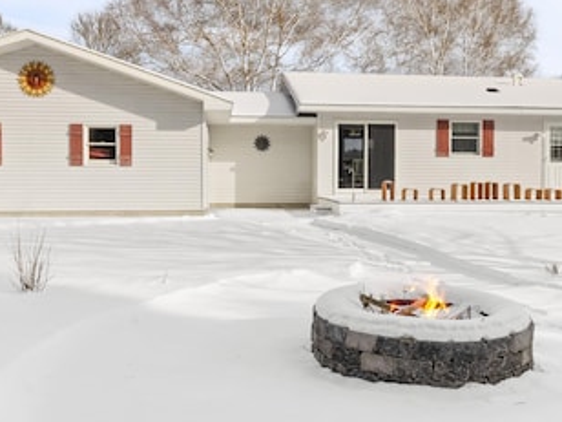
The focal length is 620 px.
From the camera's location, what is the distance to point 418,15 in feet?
92.6

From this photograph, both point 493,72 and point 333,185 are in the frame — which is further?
point 493,72

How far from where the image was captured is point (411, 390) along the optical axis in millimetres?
3881

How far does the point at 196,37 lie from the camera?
1065 inches

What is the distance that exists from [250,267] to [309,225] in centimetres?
530

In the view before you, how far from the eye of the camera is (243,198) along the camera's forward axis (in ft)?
55.4

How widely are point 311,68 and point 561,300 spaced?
23.3m

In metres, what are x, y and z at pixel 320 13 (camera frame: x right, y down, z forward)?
(1.75, -8.79, 27.09)

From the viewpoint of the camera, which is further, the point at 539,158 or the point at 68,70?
the point at 539,158

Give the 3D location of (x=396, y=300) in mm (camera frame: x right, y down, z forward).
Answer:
(860, 660, 4573)

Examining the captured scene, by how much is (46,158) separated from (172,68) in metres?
14.2

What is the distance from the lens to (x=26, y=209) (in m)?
14.4

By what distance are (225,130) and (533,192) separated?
8583 mm

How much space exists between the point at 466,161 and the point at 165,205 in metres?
8.25

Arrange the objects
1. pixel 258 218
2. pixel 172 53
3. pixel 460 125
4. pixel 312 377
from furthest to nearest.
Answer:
pixel 172 53 → pixel 460 125 → pixel 258 218 → pixel 312 377

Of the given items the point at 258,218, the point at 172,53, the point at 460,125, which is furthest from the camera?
the point at 172,53

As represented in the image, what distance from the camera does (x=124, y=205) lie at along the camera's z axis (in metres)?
14.6

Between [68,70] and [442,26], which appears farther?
[442,26]

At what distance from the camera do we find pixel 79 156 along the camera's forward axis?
47.5 feet

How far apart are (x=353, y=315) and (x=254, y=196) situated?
12.9m

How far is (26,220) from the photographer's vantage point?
1385 cm

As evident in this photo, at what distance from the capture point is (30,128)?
14312 millimetres

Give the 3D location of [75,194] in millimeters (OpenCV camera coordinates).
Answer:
(-4788, -393, 14545)
